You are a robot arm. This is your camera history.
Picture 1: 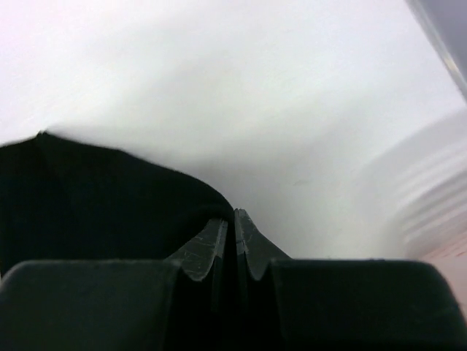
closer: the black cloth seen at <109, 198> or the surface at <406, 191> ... The black cloth seen at <109, 198>.
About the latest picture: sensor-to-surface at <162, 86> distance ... 22.2 cm.
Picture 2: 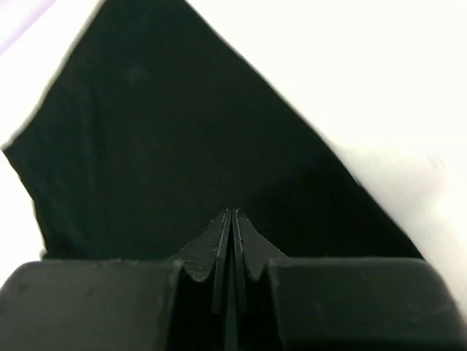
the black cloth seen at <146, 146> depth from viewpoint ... 20.6 cm.
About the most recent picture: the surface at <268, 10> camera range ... 17.9 cm.
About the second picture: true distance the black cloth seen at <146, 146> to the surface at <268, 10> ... 12.1 cm.
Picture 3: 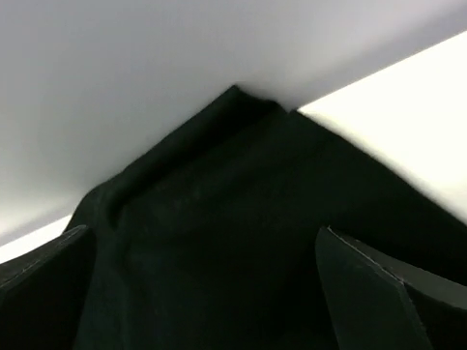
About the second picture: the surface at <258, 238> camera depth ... 10.0 cm.
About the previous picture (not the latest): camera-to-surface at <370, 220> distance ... 16.4 cm.
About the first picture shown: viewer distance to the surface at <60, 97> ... 21.0 cm.
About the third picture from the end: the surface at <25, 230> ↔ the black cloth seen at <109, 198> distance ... 5.4 cm.
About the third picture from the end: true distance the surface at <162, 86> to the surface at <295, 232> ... 15.3 cm.
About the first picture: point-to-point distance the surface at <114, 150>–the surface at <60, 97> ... 6.6 cm.
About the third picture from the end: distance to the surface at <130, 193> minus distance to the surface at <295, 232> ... -3.6 cm.
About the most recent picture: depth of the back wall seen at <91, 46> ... 13.1 cm.
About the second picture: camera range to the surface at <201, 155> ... 19.3 cm.
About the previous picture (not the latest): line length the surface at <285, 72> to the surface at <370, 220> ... 10.2 cm.
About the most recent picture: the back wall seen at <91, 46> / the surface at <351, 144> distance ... 10.4 cm.
